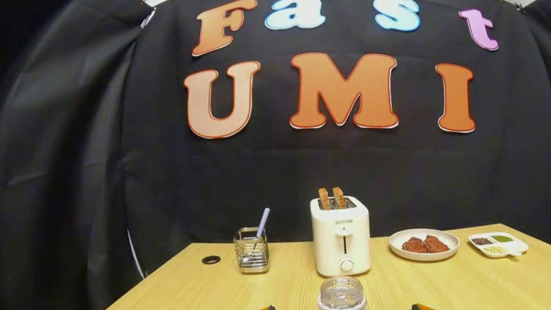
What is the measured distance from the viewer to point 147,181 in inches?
33.39

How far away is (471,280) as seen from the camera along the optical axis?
32.0 cm

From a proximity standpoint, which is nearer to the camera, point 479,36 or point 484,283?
point 484,283

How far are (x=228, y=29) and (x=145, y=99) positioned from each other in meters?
0.412

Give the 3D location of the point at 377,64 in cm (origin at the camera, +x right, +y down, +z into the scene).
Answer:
(31.0, -36.0, 76.4)

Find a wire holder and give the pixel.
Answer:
(251, 249)

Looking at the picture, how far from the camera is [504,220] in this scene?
66.7 cm

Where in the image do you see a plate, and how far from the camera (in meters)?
[424, 257], 0.442 meters

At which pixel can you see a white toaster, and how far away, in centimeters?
(341, 235), 42.7 centimeters

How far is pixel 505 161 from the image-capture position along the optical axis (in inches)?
27.03

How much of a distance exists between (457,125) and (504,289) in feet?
2.147

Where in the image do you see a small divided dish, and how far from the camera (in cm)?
[498,244], 43.2 cm

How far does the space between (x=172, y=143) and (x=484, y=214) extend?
1.158 meters

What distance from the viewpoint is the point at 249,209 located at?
0.790m

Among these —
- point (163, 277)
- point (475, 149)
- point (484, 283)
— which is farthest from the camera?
point (475, 149)

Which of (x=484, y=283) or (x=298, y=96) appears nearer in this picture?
(x=484, y=283)

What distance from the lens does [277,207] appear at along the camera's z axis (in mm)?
777

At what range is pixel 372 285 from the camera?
376mm

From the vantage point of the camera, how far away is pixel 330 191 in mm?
757

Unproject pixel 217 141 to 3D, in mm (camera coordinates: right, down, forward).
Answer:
(-190, -54, 821)

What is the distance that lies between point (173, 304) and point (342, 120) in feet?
2.305
